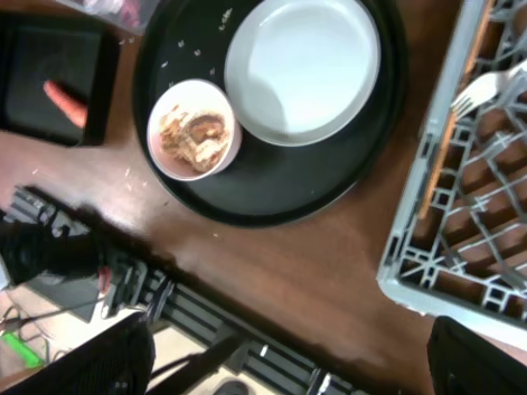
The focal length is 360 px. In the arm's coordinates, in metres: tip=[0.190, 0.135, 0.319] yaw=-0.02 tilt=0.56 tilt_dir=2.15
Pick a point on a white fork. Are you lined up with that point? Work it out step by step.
White fork: pixel (488, 84)
Where the gripper would land: (384, 239)
Gap right in the image ~ 0.098 m
Gap up in the image ~ 0.151 m
Image right, in the arm's axes = (cos(yaw), sin(yaw)) = (cos(-0.02), sin(-0.02)) = (1.000, -0.020)
Image up, in the arm's axes = (-sin(yaw), cos(yaw)) = (0.020, 1.000)
Move = gap right * image right + gap up * image up = 0.098 * (1.000, -0.020) + 0.151 * (0.020, 1.000) = (0.101, 0.149) m
New position = tip + move = (0.190, 0.135) + (0.101, 0.149) = (0.291, 0.284) m
Distance to move = sqrt(0.101**2 + 0.149**2) = 0.180 m
Lined up (within 0.02 m)? 0.180 >= 0.02, so no
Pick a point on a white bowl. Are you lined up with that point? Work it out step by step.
White bowl: pixel (195, 96)
Where the gripper would land: (384, 239)
Gap right in the image ~ -0.223 m
Gap up in the image ~ 0.171 m
Image right, in the arm's axes = (cos(yaw), sin(yaw)) = (cos(-0.02), sin(-0.02)) = (1.000, -0.020)
Image up, in the arm's axes = (-sin(yaw), cos(yaw)) = (0.020, 1.000)
Move = gap right * image right + gap up * image up = -0.223 * (1.000, -0.020) + 0.171 * (0.020, 1.000) = (-0.220, 0.175) m
New position = tip + move = (0.190, 0.135) + (-0.220, 0.175) = (-0.030, 0.310) m
Distance to move = sqrt((-0.220)**2 + 0.175**2) = 0.281 m
Lined up (within 0.02 m)? 0.281 >= 0.02, so no
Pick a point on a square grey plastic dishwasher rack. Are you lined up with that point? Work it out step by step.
Square grey plastic dishwasher rack: pixel (518, 261)
Where the gripper would land: (384, 239)
Gap right in the image ~ 0.130 m
Gap up in the image ~ -0.017 m
Image right, in the arm's axes = (cos(yaw), sin(yaw)) = (cos(-0.02), sin(-0.02)) = (1.000, -0.020)
Image up, in the arm's axes = (-sin(yaw), cos(yaw)) = (0.020, 1.000)
Move = gap right * image right + gap up * image up = 0.130 * (1.000, -0.020) + (-0.017) * (0.020, 1.000) = (0.130, -0.020) m
New position = tip + move = (0.190, 0.135) + (0.130, -0.020) = (0.320, 0.115) m
Distance to move = sqrt(0.130**2 + (-0.020)**2) = 0.132 m
Lined up (within 0.02 m)? 0.132 >= 0.02, so no
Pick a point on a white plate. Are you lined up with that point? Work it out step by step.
White plate: pixel (304, 49)
Where the gripper would land: (384, 239)
Gap right in the image ~ -0.091 m
Gap up in the image ~ 0.223 m
Image right, in the arm's axes = (cos(yaw), sin(yaw)) = (cos(-0.02), sin(-0.02)) = (1.000, -0.020)
Image up, in the arm's axes = (-sin(yaw), cos(yaw)) = (0.020, 1.000)
Move = gap right * image right + gap up * image up = -0.091 * (1.000, -0.020) + 0.223 * (0.020, 1.000) = (-0.087, 0.225) m
New position = tip + move = (0.190, 0.135) + (-0.087, 0.225) = (0.103, 0.360) m
Distance to move = sqrt((-0.087)**2 + 0.225**2) = 0.241 m
Lined up (within 0.02 m)? 0.241 >= 0.02, so no
